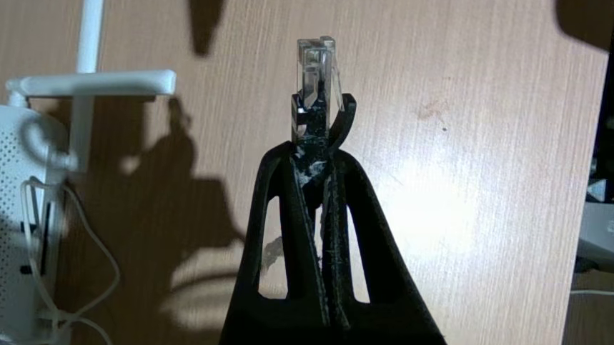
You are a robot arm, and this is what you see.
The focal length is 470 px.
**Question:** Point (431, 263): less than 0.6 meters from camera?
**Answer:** yep

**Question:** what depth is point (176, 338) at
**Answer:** 0.349 meters

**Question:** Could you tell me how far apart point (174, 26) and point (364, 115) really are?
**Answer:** 0.164 meters

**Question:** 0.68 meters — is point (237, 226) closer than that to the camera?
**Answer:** yep

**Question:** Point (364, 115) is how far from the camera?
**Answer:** 0.364 meters

